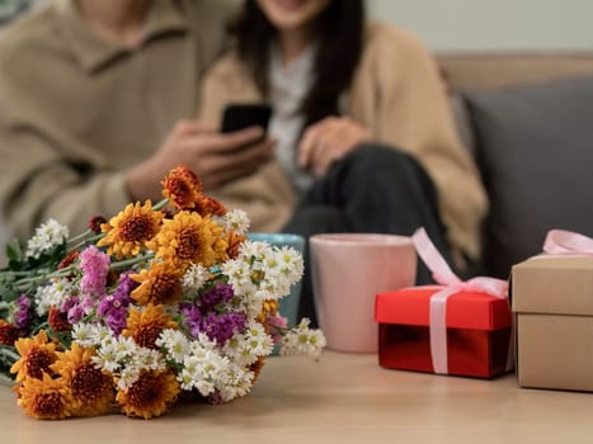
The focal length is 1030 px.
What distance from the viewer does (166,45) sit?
2.03 m

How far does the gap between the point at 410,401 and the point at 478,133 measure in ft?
4.42

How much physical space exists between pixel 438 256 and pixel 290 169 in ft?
3.17

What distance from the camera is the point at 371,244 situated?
1024mm

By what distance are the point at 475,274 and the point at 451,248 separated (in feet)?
0.28

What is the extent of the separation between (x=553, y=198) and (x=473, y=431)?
53.6 inches

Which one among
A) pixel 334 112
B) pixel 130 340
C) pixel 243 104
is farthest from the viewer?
pixel 334 112

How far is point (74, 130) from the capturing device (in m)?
1.96

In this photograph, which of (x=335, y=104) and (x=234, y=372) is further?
(x=335, y=104)

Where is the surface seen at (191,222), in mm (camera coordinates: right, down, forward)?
(-73, 0, 714)

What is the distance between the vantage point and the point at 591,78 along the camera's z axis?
83.5 inches

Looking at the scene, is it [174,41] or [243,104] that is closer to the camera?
[243,104]

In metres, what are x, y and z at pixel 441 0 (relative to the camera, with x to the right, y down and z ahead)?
(0.69, -1.06, 4.92)

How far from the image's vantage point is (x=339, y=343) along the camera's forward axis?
3.44 ft

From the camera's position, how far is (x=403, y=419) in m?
0.72

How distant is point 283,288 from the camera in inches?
29.1

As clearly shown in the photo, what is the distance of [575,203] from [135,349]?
1.43 m

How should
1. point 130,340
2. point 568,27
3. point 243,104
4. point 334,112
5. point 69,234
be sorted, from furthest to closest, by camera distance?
point 568,27 > point 334,112 > point 243,104 > point 69,234 > point 130,340

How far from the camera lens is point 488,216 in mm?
2022

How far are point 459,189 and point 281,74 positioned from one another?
43 centimetres

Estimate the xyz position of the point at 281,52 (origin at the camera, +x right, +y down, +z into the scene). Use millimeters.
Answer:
(-30, -330, 2002)

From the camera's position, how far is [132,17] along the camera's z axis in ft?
6.74

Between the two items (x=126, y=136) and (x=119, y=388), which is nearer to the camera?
(x=119, y=388)
